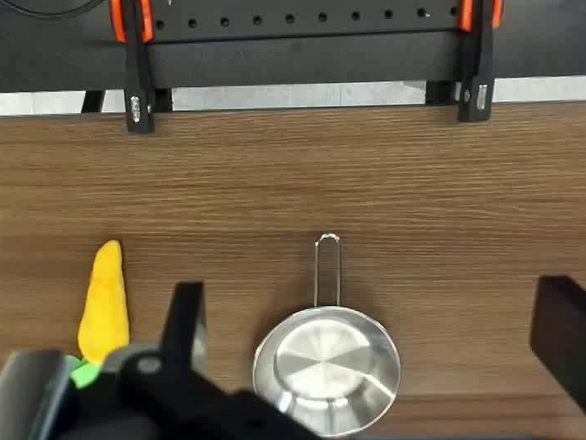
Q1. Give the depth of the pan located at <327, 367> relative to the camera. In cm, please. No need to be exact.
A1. About 58 cm.

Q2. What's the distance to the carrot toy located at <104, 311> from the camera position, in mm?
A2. About 511 mm.

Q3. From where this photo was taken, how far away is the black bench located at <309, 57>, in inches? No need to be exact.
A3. About 20 in.

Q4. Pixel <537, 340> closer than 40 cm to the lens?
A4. Yes.

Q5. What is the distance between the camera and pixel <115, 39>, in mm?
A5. About 487 mm.

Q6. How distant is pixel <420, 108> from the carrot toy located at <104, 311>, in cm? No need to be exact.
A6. About 32 cm.

